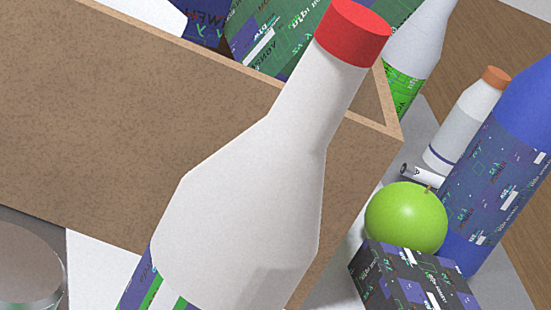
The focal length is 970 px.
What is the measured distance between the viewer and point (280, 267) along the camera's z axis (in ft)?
1.483

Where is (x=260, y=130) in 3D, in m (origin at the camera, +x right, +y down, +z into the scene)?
(-0.007, -0.011, 0.449)

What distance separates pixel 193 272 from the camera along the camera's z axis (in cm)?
45.5

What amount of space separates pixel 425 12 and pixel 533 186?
203 mm

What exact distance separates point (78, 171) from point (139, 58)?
0.329 ft

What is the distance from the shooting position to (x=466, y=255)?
927 mm

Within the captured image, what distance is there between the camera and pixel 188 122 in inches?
26.59

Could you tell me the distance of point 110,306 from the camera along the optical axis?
0.668m

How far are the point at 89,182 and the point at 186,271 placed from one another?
10.27 inches

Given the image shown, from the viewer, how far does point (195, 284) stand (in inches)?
17.96

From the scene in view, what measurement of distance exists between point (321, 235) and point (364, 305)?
11.8 centimetres

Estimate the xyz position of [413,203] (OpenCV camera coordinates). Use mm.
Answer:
(123, 43, 864)

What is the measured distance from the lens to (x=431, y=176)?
1.072 m

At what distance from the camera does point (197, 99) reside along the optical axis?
667 millimetres
